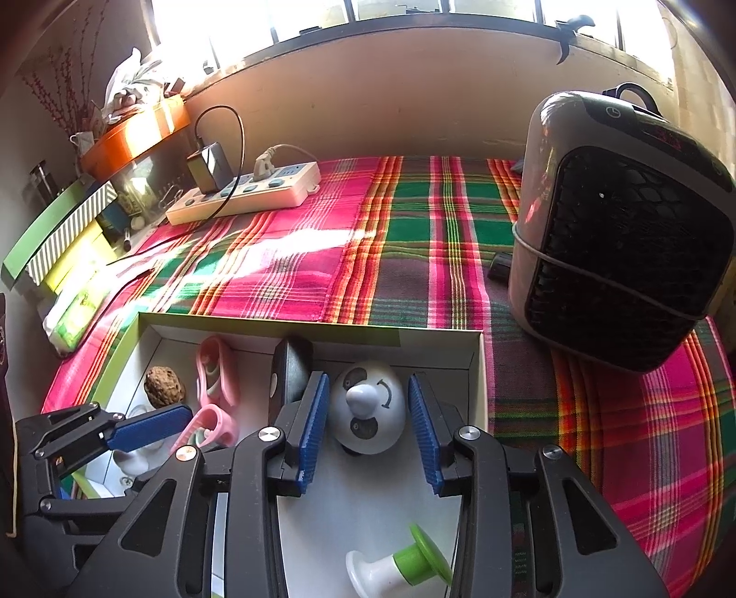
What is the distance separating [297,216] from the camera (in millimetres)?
278

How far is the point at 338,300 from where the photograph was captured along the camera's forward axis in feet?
0.623

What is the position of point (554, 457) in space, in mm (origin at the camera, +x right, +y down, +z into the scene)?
(55, 44, 61)

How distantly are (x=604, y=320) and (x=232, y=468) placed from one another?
0.155 metres

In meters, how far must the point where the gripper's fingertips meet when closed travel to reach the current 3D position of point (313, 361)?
0.040

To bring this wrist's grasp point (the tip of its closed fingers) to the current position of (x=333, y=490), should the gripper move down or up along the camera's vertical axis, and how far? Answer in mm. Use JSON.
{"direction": "down", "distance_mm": 48}

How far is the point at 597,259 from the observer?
8.5 centimetres

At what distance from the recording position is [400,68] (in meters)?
0.297

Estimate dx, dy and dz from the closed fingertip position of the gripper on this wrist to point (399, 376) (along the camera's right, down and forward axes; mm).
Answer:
(16, -1, 16)

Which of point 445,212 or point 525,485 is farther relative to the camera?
point 445,212

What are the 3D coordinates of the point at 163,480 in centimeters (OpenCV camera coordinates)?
(-5.4, 4.6, 5.0)

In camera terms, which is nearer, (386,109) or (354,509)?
(354,509)

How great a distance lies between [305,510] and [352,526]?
24 mm

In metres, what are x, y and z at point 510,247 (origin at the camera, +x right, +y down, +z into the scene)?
(0.114, -0.048, 0.199)

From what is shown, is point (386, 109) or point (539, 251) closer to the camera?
point (539, 251)

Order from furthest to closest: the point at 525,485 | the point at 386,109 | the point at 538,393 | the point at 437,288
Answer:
the point at 386,109 → the point at 437,288 → the point at 538,393 → the point at 525,485

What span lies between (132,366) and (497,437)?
0.251 metres

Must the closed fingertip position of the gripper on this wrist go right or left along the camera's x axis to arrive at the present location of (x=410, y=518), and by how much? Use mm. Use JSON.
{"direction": "right", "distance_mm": 18}

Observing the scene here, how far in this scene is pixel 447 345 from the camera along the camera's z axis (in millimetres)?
125

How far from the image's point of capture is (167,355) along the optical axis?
181 millimetres

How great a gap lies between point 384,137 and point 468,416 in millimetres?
418

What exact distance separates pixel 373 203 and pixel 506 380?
0.210 m

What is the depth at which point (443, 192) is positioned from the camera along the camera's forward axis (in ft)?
0.875

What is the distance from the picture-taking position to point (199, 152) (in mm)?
287

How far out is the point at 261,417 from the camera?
14.1 centimetres

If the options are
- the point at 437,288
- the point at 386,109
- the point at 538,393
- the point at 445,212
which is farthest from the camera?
the point at 386,109
